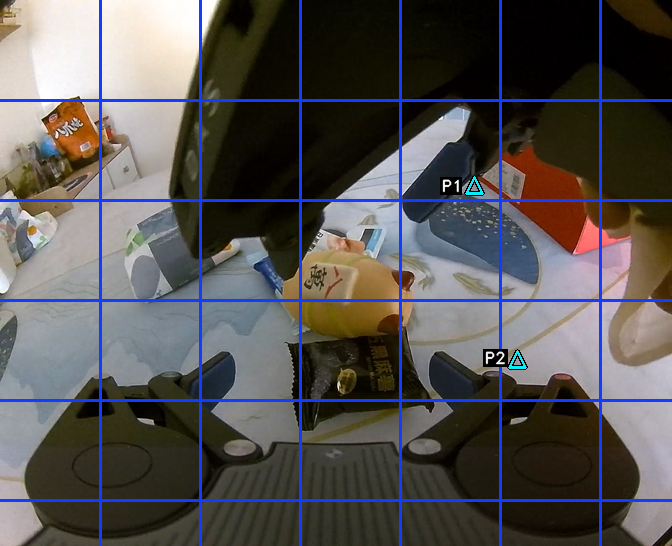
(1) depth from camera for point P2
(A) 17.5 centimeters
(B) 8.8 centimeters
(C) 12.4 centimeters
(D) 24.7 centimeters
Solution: (A)
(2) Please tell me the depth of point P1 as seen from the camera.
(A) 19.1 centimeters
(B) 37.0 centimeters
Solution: (B)
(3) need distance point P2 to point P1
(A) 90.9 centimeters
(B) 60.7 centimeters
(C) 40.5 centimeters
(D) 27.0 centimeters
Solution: (D)
